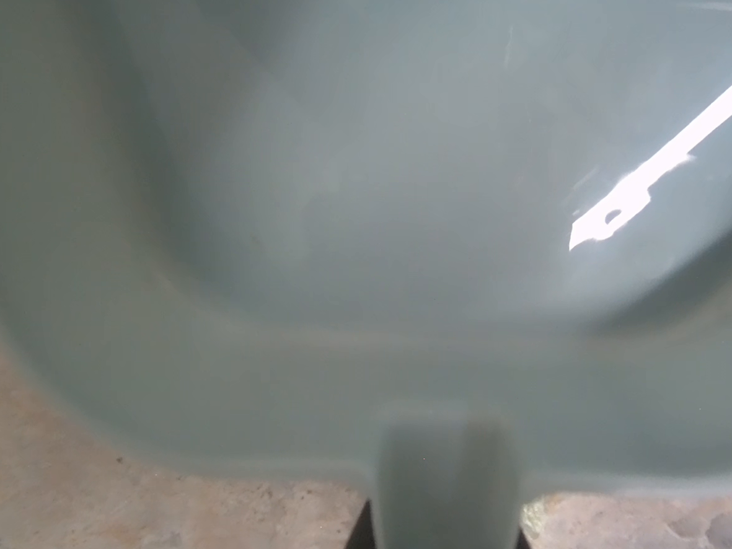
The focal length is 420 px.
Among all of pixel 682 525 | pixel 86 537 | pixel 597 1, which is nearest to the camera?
pixel 597 1

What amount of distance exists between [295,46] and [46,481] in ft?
0.375

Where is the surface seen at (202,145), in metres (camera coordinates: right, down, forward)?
(-0.029, -0.022, 0.081)

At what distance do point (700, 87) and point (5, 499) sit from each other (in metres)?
0.176

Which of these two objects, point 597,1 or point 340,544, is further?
point 340,544

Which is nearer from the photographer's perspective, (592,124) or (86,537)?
(592,124)

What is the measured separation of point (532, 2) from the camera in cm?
5.9

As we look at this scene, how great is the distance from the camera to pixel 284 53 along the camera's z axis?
71mm

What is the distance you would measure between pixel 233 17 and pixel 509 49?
4.5 centimetres

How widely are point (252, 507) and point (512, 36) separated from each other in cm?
11.2

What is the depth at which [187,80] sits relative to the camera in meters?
0.077

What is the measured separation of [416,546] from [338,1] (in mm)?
90

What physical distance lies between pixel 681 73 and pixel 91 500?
155mm

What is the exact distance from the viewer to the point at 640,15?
5.6 cm

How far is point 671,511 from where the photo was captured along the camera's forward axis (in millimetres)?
89

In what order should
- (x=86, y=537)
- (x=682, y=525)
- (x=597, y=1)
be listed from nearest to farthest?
(x=597, y=1)
(x=682, y=525)
(x=86, y=537)

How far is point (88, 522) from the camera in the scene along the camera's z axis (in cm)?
12.2

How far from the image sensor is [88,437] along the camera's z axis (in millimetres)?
106

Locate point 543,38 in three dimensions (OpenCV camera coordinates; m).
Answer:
(0.028, -0.035, 0.061)

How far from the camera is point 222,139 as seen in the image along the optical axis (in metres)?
0.079

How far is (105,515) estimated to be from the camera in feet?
0.394

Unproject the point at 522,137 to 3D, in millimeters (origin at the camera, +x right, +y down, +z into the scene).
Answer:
(27, -22, 67)

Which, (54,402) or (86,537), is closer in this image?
(54,402)
